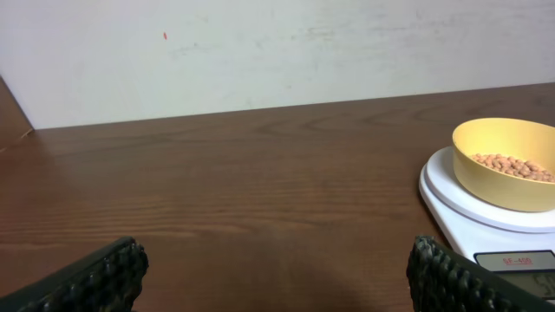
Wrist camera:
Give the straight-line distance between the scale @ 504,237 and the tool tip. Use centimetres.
26.4 cm
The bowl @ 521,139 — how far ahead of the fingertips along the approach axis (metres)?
0.213 m
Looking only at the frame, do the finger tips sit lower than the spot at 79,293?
no
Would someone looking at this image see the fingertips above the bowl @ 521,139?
no
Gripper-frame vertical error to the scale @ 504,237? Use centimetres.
10.7 cm down
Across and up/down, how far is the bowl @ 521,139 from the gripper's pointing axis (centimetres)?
26.6 cm to the right / 4.5 cm down
